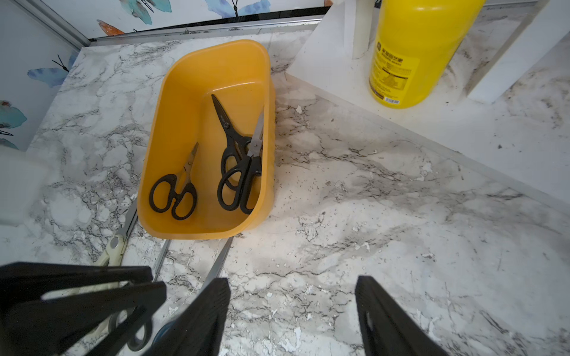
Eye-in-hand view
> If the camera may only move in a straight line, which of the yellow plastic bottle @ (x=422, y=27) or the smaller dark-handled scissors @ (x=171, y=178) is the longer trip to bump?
the smaller dark-handled scissors
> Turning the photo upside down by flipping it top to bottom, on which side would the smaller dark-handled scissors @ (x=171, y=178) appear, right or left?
left
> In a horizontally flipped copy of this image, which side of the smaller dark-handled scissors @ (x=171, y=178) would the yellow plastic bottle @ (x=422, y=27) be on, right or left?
left
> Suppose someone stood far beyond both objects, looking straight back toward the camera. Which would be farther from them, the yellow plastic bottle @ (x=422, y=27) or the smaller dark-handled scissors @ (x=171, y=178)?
the yellow plastic bottle
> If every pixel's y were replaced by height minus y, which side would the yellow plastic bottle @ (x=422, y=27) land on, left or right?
right
